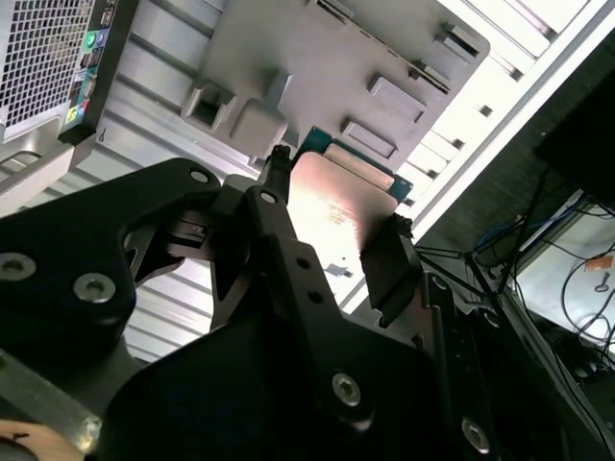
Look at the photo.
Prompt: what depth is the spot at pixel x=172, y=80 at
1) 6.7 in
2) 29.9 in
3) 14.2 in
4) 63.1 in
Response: 3

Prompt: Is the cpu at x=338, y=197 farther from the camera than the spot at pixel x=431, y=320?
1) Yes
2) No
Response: 1

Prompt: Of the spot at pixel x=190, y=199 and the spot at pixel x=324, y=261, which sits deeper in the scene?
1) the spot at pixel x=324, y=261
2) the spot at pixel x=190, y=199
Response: 1

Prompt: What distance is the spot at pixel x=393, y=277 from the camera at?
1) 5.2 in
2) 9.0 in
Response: 1

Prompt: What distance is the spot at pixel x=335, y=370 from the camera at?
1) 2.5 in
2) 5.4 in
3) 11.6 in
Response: 1

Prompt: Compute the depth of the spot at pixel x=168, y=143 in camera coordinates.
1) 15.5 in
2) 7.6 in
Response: 1

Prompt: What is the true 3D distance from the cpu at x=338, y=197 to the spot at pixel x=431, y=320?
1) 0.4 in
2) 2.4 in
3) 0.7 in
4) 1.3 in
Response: 2

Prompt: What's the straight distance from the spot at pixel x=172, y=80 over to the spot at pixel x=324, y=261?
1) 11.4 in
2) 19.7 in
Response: 1

